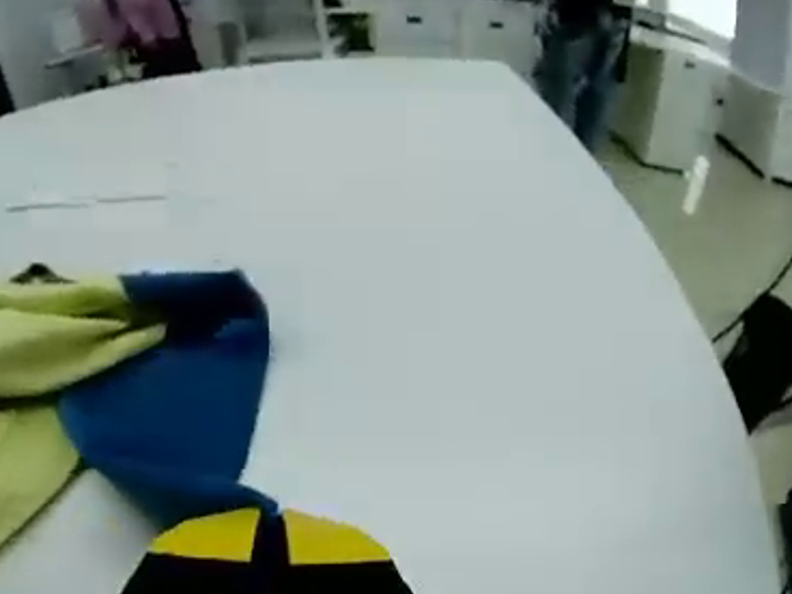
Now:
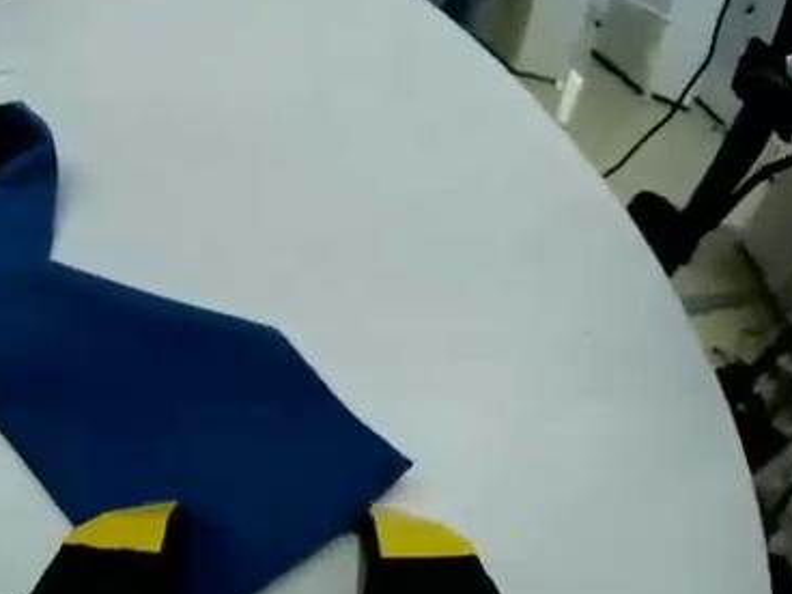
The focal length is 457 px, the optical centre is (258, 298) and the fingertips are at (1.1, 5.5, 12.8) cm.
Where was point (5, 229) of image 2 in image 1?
[219, 388]
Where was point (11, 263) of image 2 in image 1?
[225, 424]
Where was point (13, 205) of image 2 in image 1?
[228, 367]
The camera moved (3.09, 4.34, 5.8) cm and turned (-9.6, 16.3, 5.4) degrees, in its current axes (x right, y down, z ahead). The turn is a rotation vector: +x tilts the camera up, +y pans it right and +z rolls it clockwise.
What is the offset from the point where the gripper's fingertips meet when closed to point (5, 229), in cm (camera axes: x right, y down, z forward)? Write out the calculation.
Same point in image 1: (219, 388)
Lens distortion: too large to triangulate
Depth ≈ 19.1 cm
Right of the camera ≈ -12.0 cm
Down from the camera ≈ -3.3 cm
From the fingertips = (right, down, depth) − fingertips = (-12.0, -3.3, 19.1) − (1.1, 5.5, 12.8) = (-13.1, -8.8, 6.3) cm
Between the fingers? no
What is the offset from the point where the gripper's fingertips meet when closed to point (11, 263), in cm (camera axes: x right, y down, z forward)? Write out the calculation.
Same point in image 1: (225, 424)
Lens distortion: too large to triangulate
Depth ≈ 17.8 cm
Right of the camera ≈ -10.7 cm
Down from the camera ≈ -1.5 cm
From the fingertips = (right, down, depth) − fingertips = (-10.7, -1.5, 17.8) − (1.1, 5.5, 12.8) = (-11.8, -7.0, 5.0) cm
Between the fingers? no
